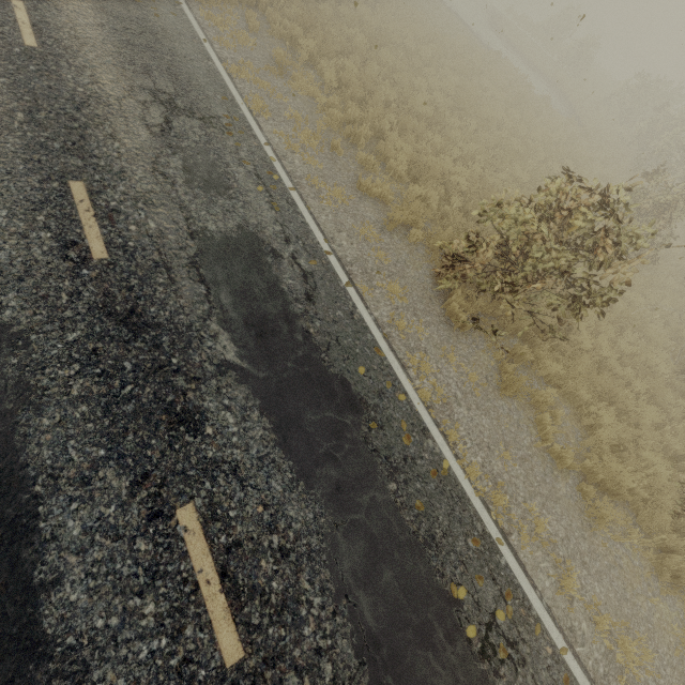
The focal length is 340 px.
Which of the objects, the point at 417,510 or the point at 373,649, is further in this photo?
the point at 417,510

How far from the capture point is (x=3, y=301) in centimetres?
400

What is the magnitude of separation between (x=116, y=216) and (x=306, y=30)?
35.3ft

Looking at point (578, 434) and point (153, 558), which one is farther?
point (578, 434)

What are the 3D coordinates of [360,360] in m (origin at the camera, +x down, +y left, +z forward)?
(0.29, -0.29, 5.61)

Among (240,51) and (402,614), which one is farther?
(240,51)

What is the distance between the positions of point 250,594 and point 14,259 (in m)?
4.87

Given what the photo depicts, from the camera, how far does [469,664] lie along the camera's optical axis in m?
4.01

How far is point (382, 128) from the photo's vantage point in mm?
10281

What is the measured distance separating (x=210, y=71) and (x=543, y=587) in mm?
12110

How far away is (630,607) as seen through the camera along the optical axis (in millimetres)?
5480

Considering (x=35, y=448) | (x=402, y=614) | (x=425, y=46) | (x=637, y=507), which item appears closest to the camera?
(x=35, y=448)

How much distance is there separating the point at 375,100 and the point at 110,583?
12733 millimetres

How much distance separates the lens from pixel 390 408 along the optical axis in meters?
5.38

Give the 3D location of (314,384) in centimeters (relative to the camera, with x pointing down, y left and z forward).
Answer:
(62, 42, 502)

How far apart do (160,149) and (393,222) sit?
4746 mm

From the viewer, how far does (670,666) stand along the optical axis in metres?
5.23

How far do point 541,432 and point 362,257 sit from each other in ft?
16.0

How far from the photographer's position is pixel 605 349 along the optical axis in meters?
8.42

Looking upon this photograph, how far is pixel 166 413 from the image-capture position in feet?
13.3

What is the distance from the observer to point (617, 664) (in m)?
4.93

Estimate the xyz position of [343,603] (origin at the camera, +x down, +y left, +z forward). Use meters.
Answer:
(2.90, -0.01, 3.80)

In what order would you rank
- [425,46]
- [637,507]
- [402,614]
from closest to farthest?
[402,614]
[637,507]
[425,46]
